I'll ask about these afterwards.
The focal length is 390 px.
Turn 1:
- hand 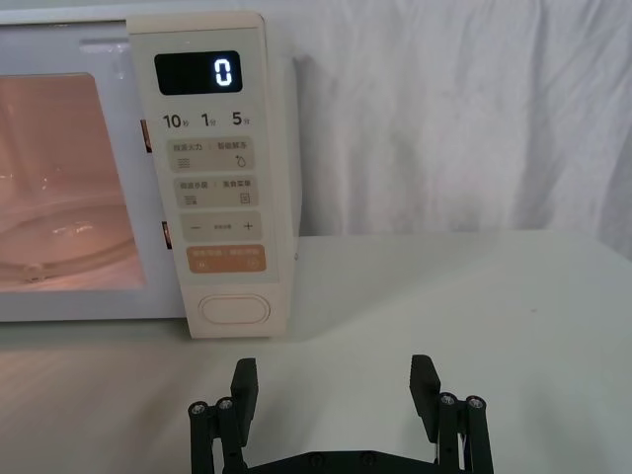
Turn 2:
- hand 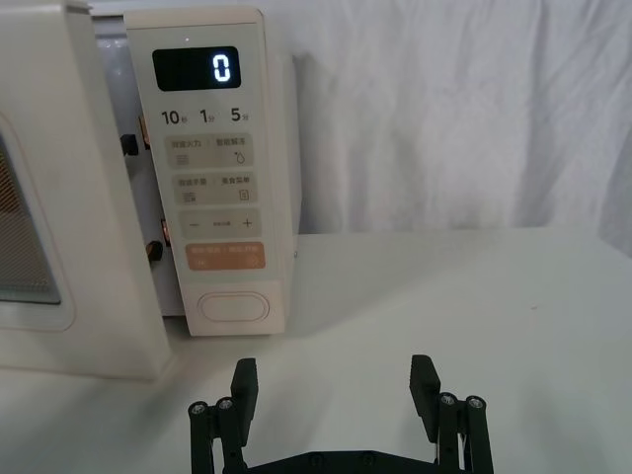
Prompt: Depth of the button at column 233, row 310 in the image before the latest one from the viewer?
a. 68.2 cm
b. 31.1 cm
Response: b. 31.1 cm

